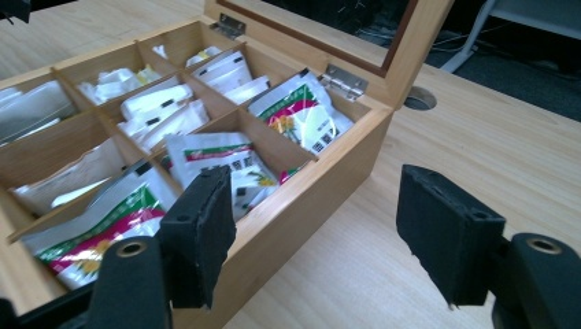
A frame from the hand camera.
Prompt: What's the depth to the surface at (543, 37)?
Response: approximately 166.6 centimetres

Prompt: What's the depth to the surface at (510, 204)?
Response: approximately 25.5 centimetres

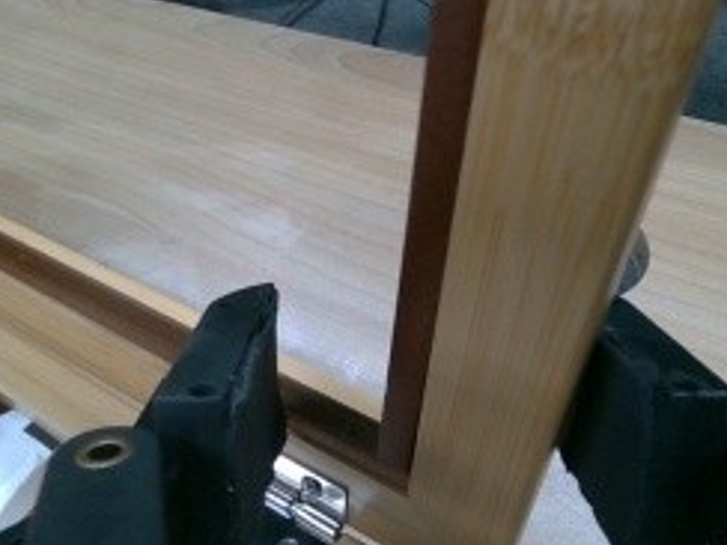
Prompt: What's the depth to the surface at (460, 430)?
Response: approximately 7.7 centimetres

Prompt: What's the depth to the surface at (409, 358)?
Response: approximately 7.6 centimetres

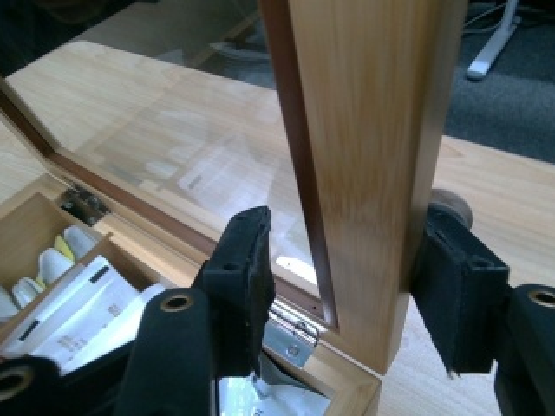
Prompt: What's the depth to the surface at (432, 257)?
Response: approximately 8.0 centimetres

Prompt: What's the depth to the surface at (94, 205)?
Response: approximately 21.7 centimetres

